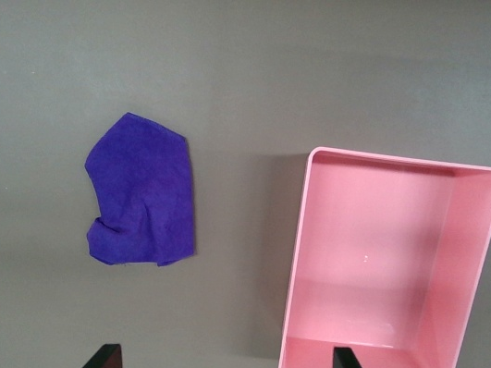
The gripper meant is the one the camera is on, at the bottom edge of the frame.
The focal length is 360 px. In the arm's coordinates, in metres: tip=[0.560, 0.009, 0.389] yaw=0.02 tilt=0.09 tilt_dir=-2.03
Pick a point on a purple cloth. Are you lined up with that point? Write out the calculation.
Purple cloth: at (138, 166)
Where the gripper would land: (255, 212)
Gap right in the picture ≈ -0.174 m
Gap up in the picture ≈ 0.071 m
Picture right, in the arm's axes = (cos(yaw), sin(yaw)) = (cos(0.02), sin(0.02)) = (1.000, 0.020)
Picture up, in the arm's axes = (-sin(yaw), cos(yaw)) = (-0.020, 1.000)
Move = gap right × picture right + gap up × picture up = -0.174 × (1.000, 0.020) + 0.071 × (-0.020, 1.000) = (-0.175, 0.068) m
New position = tip + move = (0.560, 0.009) + (-0.175, 0.068) = (0.385, 0.077) m
Distance to move = √((-0.175)² + 0.068²) = 0.188 m
Lined up (within 0.02 m)? 0.188 ≥ 0.02, so no
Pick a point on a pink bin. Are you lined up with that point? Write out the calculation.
Pink bin: at (395, 230)
Where the gripper would land: (255, 212)
Gap right in the picture ≈ 0.214 m
Gap up in the picture ≈ -0.030 m
Picture right, in the arm's axes = (cos(yaw), sin(yaw)) = (cos(0.02), sin(0.02)) = (1.000, 0.020)
Picture up, in the arm's axes = (-sin(yaw), cos(yaw)) = (-0.020, 1.000)
Move = gap right × picture right + gap up × picture up = 0.214 × (1.000, 0.020) + (-0.030) × (-0.020, 1.000) = (0.215, -0.026) m
New position = tip + move = (0.560, 0.009) + (0.215, -0.026) = (0.775, -0.017) m
Distance to move = √(0.215² + (-0.026)²) = 0.217 m
Lined up (within 0.02 m)? 0.217 ≥ 0.02, so no
